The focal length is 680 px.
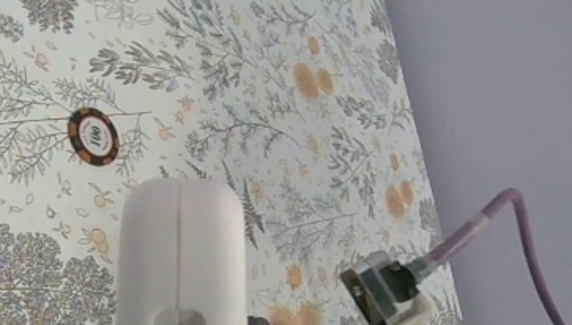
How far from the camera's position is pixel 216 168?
21.15 inches

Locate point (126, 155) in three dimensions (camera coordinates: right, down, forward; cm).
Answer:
(-11.0, -0.5, 46.1)

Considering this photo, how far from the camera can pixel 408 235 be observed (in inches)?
30.96

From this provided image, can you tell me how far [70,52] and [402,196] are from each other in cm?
46.2

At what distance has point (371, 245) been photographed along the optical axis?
707 millimetres

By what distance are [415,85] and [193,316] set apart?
0.869m

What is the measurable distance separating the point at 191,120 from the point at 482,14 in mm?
494

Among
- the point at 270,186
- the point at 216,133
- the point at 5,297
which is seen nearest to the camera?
the point at 5,297

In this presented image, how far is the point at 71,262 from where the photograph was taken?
15.59 inches

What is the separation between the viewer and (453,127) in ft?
2.948

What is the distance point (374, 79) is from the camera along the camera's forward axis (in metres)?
0.832

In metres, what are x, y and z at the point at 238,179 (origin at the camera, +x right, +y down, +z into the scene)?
(-0.040, 0.014, 0.557)

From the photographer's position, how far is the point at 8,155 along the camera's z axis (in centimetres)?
38.3

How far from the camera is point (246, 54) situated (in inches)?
24.53

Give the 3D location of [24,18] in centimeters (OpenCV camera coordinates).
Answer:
(-16.6, -9.1, 42.6)

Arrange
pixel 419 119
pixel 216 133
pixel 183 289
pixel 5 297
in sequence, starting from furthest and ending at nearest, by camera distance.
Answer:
pixel 419 119 > pixel 216 133 > pixel 5 297 > pixel 183 289

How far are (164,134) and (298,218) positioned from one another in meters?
0.166

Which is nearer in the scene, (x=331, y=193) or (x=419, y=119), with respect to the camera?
(x=331, y=193)

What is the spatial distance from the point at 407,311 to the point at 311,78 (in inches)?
14.29

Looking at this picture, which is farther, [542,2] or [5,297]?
[542,2]

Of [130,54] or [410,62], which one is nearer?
[130,54]

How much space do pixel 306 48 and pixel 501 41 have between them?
28.5 cm

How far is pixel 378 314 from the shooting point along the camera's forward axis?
38.9 centimetres
